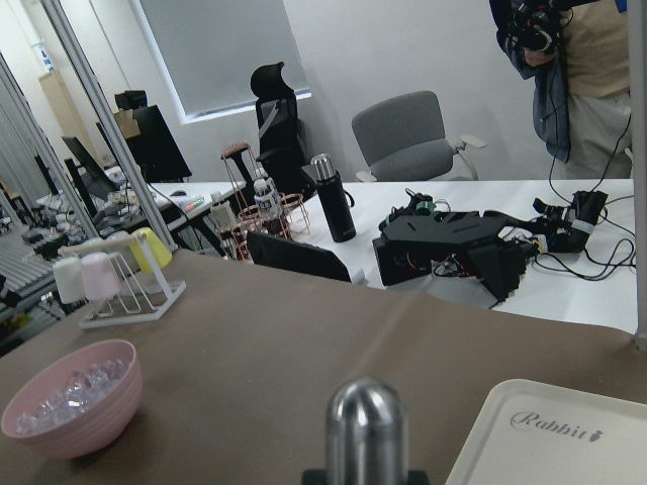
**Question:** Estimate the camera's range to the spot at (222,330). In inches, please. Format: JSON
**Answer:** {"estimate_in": 34.7}

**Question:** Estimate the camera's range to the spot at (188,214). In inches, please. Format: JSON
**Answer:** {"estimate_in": 80.0}

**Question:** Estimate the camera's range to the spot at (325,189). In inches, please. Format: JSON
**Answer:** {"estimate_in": 49.3}

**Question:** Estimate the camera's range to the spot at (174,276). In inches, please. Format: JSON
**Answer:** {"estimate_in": 47.0}

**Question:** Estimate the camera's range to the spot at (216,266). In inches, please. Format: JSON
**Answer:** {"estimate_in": 46.0}

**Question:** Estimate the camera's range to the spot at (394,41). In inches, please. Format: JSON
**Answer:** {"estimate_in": 103.0}

